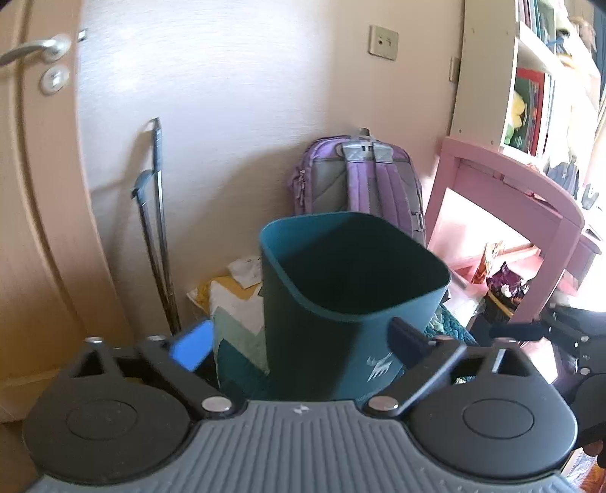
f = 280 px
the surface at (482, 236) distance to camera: 1073 millimetres
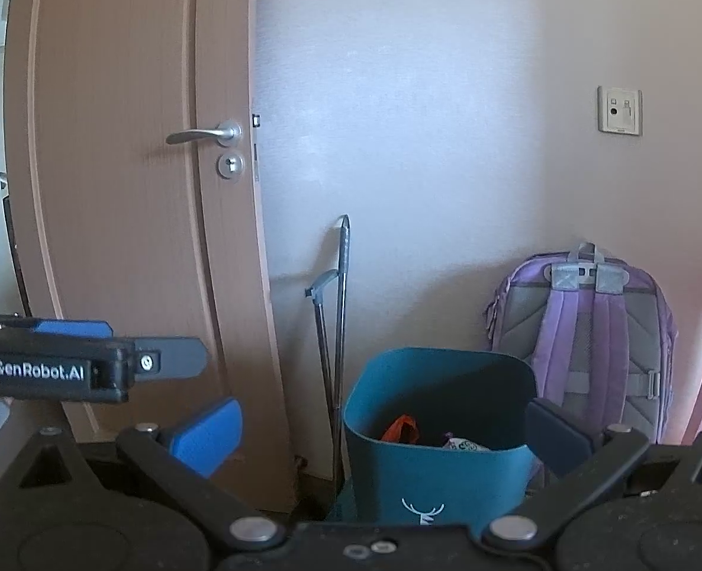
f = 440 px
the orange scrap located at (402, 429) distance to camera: 610 millimetres
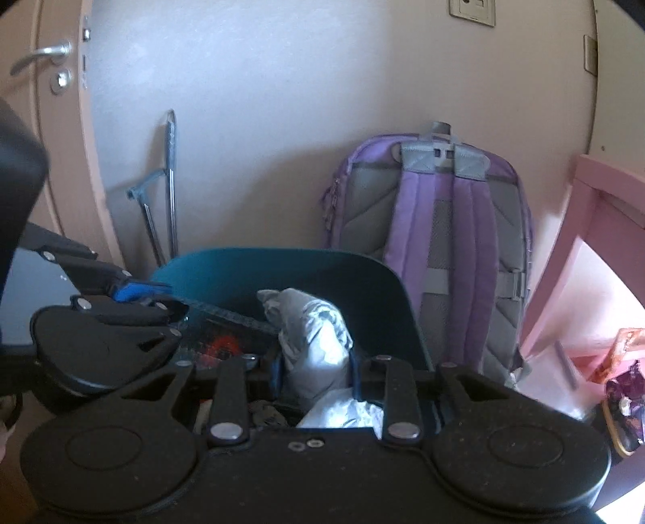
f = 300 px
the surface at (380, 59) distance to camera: 371 millimetres
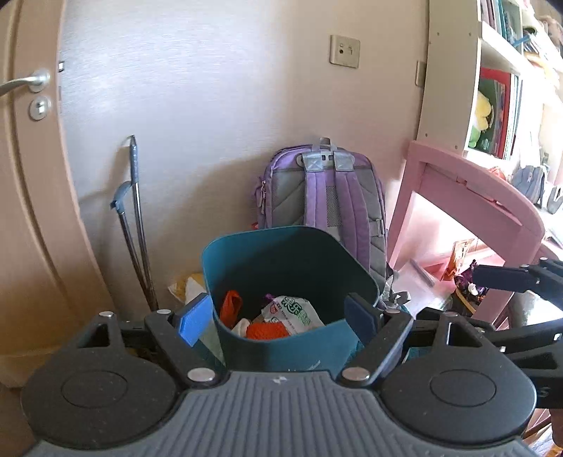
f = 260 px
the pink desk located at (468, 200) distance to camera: 534 millimetres
